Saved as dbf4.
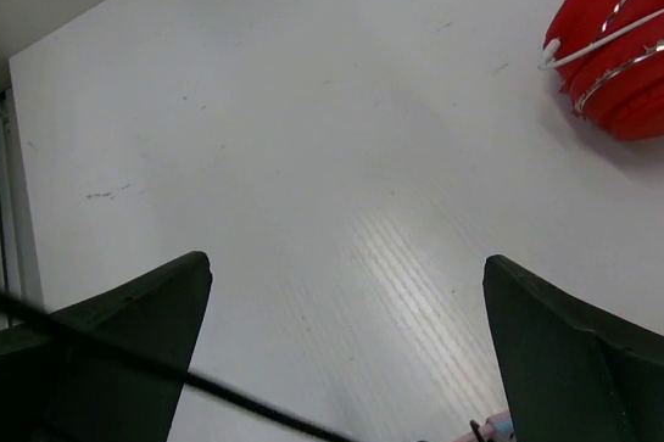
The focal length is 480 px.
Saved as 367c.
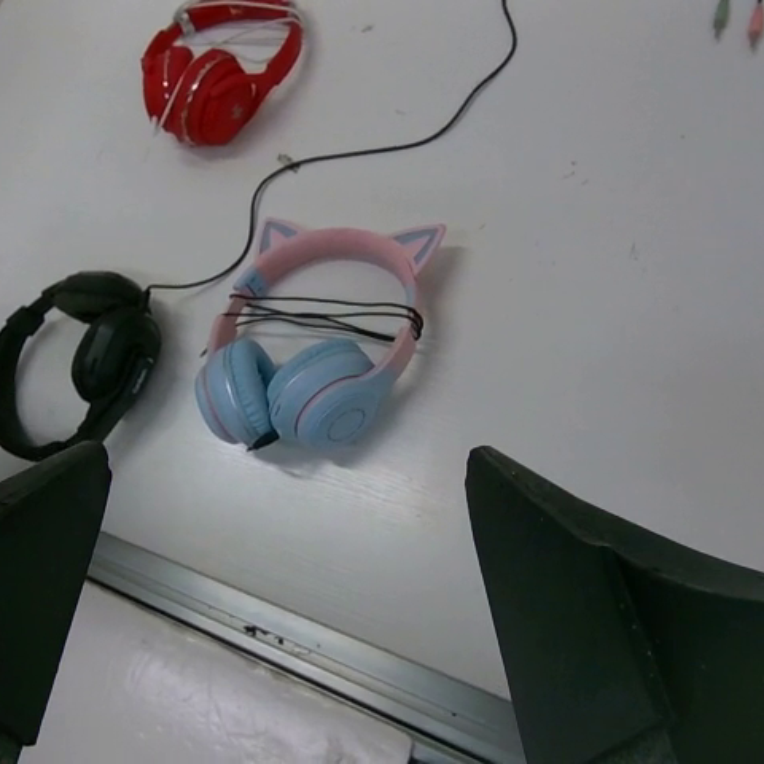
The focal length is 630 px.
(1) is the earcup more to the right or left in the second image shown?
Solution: left
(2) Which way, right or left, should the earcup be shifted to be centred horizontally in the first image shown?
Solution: left
